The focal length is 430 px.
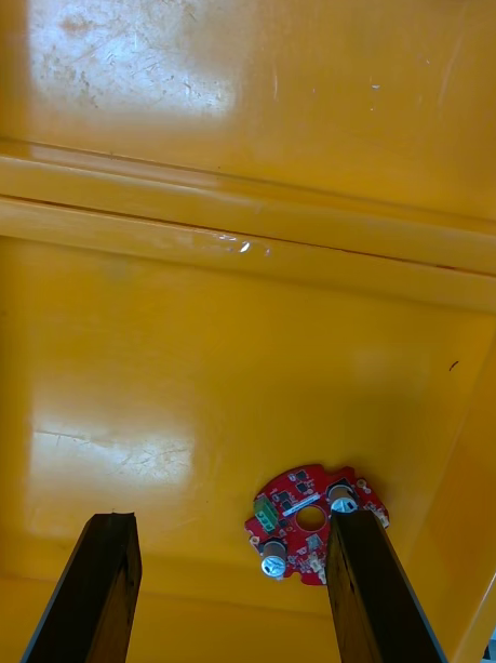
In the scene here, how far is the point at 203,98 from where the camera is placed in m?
0.207

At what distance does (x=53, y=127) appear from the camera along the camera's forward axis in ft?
0.690

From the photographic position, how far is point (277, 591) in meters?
0.322

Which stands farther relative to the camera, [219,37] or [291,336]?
[291,336]

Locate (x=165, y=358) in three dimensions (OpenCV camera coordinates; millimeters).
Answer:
(-49, 16, 254)

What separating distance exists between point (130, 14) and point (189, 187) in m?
0.104

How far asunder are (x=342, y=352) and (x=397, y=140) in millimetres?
118

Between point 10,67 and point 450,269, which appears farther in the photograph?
point 10,67

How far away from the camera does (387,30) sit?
0.197 m

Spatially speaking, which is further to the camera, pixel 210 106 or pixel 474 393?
pixel 474 393

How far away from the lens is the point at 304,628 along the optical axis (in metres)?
0.326

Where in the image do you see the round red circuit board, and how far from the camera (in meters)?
(311, 524), 0.292 meters

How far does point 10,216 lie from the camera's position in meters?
0.164

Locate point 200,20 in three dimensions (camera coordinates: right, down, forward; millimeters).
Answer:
(-22, -146, 195)

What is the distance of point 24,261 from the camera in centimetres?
23.3

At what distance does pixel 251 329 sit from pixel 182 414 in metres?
0.072

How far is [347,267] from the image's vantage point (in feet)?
0.563

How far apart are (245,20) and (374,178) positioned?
98 mm
